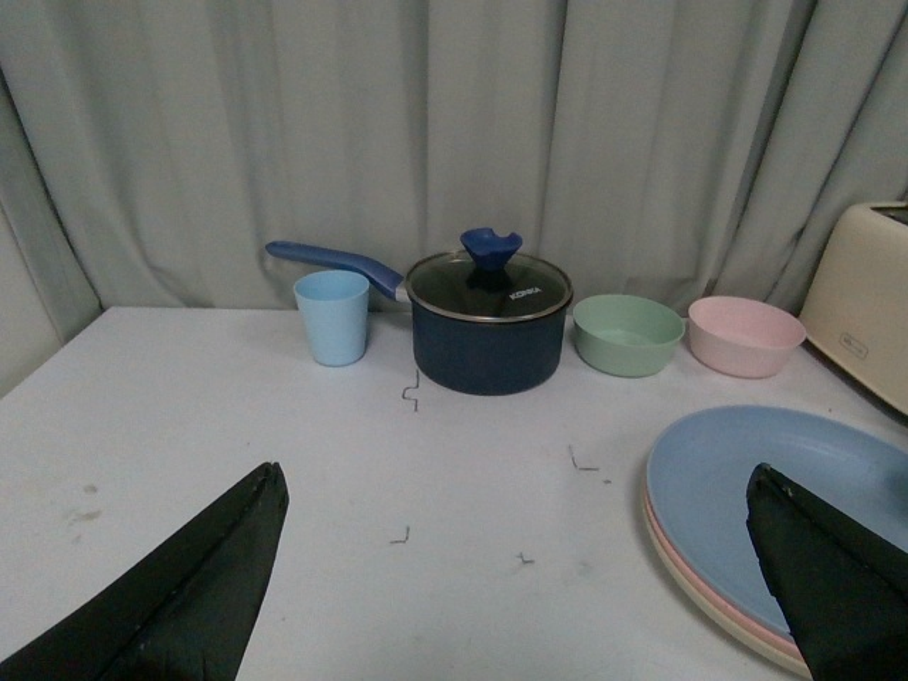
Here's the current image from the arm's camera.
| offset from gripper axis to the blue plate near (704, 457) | right: 197 millimetres, down: 239 millimetres |
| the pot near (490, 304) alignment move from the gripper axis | right: 26 millimetres, down: 159 millimetres |
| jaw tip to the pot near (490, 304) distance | 433 millimetres |
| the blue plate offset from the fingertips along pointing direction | 278 millimetres |
